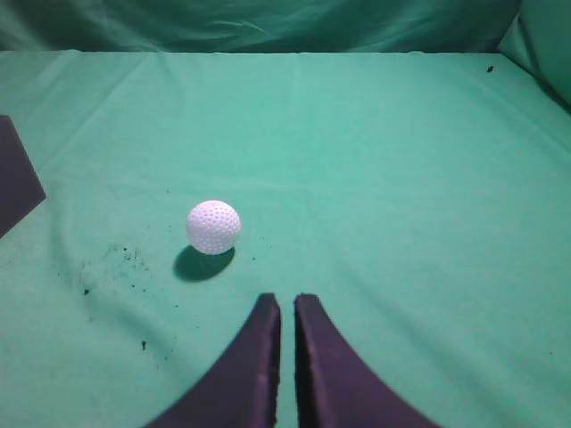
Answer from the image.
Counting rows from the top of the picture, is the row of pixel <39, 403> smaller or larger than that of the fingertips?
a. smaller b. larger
b.
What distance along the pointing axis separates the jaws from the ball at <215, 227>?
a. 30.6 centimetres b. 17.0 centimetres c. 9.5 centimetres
b.
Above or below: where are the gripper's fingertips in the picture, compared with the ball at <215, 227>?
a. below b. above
a.
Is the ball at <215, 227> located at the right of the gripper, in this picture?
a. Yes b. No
b.
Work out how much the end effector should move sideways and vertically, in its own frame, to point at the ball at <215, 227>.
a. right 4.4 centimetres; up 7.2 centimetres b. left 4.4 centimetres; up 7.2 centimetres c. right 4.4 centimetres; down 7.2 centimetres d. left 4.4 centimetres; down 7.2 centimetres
d.
